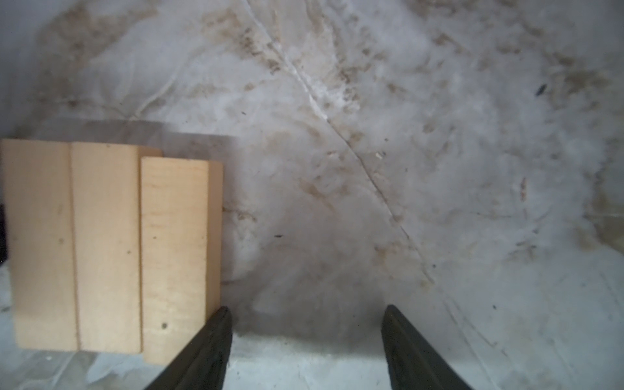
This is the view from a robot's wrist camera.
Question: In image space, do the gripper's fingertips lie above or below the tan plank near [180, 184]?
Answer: Below.

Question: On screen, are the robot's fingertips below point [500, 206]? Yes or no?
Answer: Yes.

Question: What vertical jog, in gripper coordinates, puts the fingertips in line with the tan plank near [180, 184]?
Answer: 5.5cm up.

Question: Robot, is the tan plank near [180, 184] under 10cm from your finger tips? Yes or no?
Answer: Yes.

